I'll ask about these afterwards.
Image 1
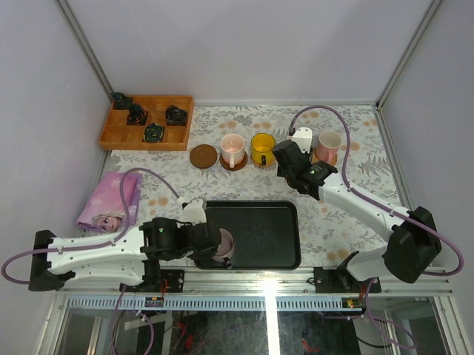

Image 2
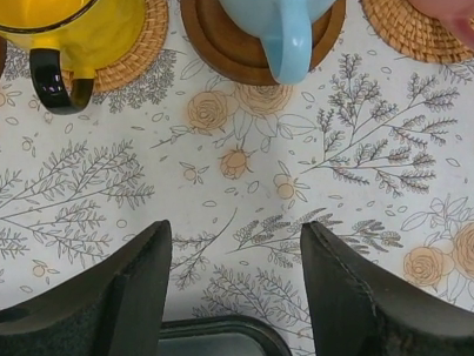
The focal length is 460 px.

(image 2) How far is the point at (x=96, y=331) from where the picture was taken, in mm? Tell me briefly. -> Somewhere near 74 mm.
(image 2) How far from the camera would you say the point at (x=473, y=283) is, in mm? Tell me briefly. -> Close to 302 mm.
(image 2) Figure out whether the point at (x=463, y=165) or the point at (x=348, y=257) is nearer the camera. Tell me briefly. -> Going with the point at (x=348, y=257).
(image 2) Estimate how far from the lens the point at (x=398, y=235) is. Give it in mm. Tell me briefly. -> Its depth is about 304 mm.
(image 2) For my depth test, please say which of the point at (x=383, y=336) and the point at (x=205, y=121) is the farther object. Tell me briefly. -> The farther one is the point at (x=205, y=121).
